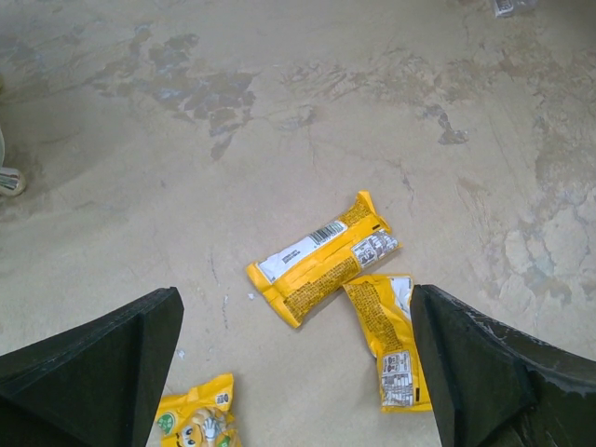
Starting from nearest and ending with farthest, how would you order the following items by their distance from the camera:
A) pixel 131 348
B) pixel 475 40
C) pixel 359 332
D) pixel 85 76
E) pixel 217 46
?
pixel 131 348
pixel 359 332
pixel 85 76
pixel 217 46
pixel 475 40

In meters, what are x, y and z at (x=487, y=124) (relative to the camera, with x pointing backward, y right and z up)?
(-0.433, 0.211, 0.110)

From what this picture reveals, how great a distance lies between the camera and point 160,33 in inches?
18.08

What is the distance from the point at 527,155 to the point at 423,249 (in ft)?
0.562

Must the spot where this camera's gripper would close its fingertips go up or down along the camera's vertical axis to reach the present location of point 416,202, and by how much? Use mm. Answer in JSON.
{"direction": "up", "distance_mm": 47}

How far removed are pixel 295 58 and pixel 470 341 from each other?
0.425 meters

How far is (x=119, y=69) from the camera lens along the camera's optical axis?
434 mm

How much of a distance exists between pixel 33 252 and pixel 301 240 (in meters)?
0.227

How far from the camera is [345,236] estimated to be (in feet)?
1.119

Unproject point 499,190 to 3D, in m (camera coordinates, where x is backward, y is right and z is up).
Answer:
(-0.399, 0.207, 0.034)

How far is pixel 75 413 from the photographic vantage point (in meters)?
0.085

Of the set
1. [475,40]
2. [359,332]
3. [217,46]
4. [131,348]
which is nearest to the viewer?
[131,348]

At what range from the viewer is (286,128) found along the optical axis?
0.415m

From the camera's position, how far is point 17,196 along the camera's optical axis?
0.367 metres

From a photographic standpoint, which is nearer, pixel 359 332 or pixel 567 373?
pixel 567 373

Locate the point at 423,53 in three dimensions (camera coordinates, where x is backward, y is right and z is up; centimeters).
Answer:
(-47.2, 15.1, 20.3)

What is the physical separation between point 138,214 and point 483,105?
0.384 meters

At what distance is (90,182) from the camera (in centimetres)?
37.7

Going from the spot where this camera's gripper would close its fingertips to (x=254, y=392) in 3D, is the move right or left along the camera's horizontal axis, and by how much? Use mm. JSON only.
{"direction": "left", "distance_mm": 33}

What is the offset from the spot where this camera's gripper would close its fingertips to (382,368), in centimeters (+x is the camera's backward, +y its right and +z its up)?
(-15.8, 6.6, -8.6)

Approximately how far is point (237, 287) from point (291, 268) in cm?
5.0

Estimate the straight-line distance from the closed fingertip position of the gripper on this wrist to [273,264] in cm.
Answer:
19.0

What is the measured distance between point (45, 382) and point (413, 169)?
0.376m

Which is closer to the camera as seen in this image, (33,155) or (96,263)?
(96,263)

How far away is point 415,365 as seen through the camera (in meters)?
0.291

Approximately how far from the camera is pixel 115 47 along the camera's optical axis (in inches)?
17.60
